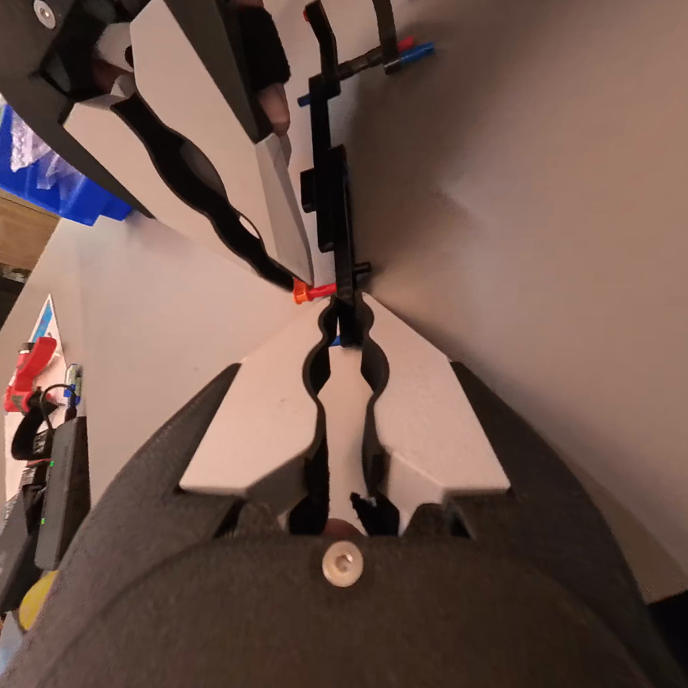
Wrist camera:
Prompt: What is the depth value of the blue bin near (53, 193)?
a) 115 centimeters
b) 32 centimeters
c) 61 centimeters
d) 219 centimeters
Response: b

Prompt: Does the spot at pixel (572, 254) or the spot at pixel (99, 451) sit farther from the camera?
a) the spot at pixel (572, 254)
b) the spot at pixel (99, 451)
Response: b

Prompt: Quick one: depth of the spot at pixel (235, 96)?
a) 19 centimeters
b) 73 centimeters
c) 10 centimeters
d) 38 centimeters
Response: c

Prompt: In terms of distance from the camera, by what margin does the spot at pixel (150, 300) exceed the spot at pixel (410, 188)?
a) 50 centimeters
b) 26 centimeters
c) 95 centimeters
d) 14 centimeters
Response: d

